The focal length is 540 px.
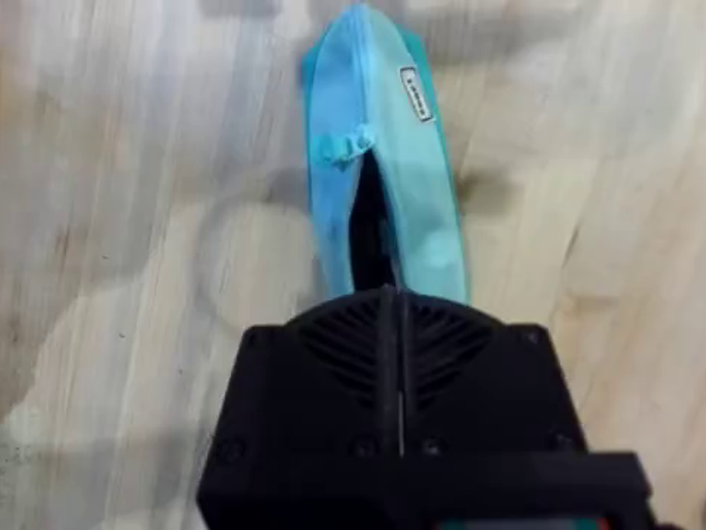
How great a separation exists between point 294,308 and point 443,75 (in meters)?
0.187

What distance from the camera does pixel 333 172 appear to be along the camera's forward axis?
28.2 cm

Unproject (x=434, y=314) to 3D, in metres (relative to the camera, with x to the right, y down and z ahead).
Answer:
(0.025, 0.015, 0.163)

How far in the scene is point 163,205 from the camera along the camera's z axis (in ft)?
1.209

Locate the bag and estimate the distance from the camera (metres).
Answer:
[383,175], 0.271 metres

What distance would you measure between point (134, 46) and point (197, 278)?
15.4 centimetres

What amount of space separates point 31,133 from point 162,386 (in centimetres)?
19.0

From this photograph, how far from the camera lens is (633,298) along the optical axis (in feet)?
1.239

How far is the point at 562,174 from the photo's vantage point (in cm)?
35.9

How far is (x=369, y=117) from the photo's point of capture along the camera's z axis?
0.266m

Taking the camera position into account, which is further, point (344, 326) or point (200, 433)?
point (200, 433)

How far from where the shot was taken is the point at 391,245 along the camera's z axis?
0.923 feet

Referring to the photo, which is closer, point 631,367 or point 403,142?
point 403,142

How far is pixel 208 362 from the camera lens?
1.291 ft

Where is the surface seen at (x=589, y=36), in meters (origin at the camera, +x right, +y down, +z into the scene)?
(0.154, -0.150, 0.339)

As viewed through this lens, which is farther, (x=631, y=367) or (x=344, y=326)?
(x=631, y=367)

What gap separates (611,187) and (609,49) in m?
0.091

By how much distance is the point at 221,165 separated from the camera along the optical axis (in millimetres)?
362
